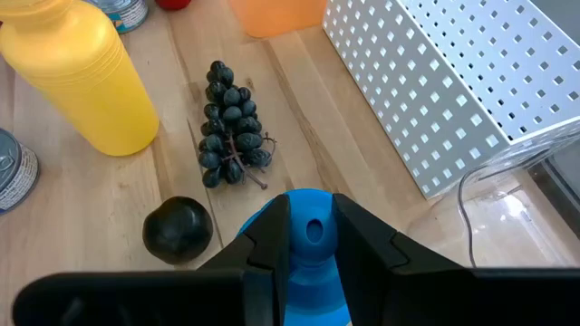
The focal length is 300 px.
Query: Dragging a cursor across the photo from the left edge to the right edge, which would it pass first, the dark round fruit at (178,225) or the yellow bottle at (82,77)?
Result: The yellow bottle
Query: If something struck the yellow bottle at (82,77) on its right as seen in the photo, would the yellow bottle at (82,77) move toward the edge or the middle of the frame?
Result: The edge
